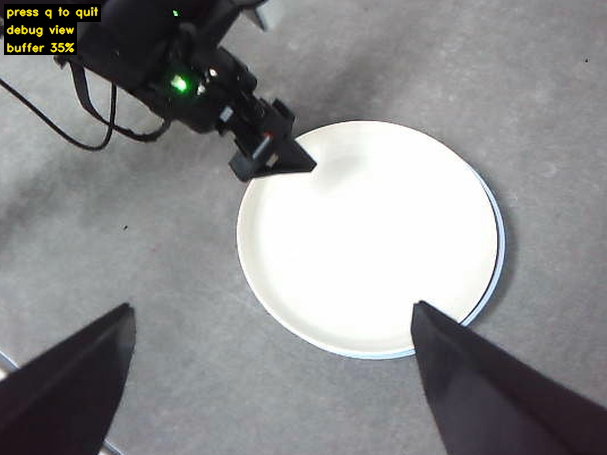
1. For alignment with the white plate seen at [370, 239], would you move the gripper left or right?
right
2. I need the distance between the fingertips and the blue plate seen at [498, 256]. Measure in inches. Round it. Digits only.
13
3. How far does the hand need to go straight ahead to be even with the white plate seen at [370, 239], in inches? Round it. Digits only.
11
